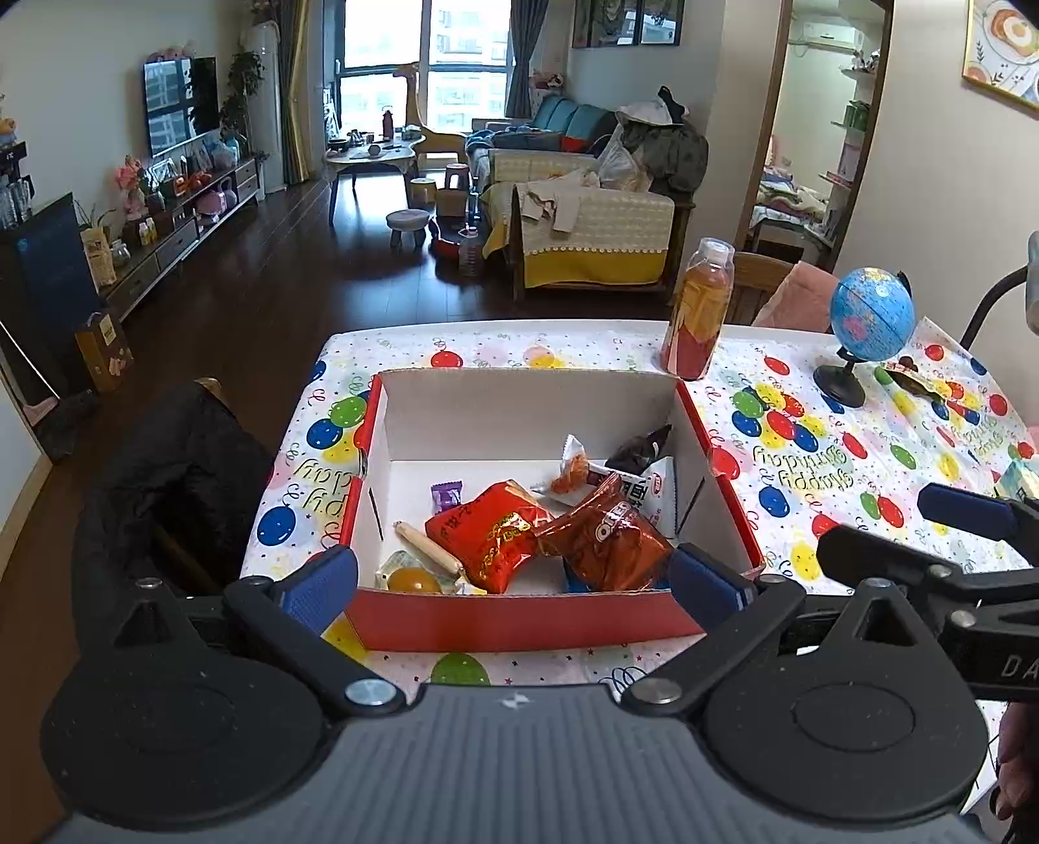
Which is the more distant of the black jacket and the yellow ball? Tell me briefly.
The black jacket sits farther back.
Which is the more distant of the orange drink bottle and the brown foil bag at <608, 543>? Tell me briefly.
The orange drink bottle sits farther back.
Which is the more distant of the stick and the wrapper? Tell me briefly.
The wrapper sits farther back.
Which is the more distant of the blue globe and the red bag at <491, 536>? Tell me briefly.
The blue globe sits farther back.
Judging by the image, how wide do you think the red bag at <491, 536> is (inches)? A rough figure will do. Tell me briefly.
Approximately 3 inches.
